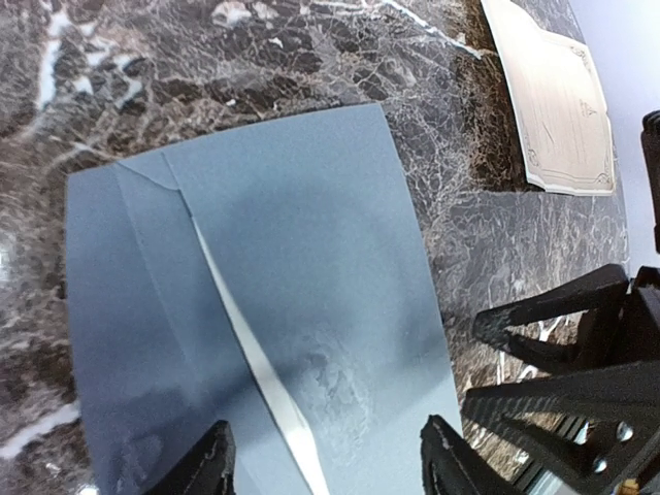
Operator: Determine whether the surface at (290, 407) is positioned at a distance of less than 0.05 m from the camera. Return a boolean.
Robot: False
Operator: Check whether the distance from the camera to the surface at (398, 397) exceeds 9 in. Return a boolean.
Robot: False
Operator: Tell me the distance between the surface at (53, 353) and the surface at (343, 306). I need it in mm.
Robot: Around 104 mm.
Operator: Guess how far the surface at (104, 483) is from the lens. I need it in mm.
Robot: Approximately 86 mm.
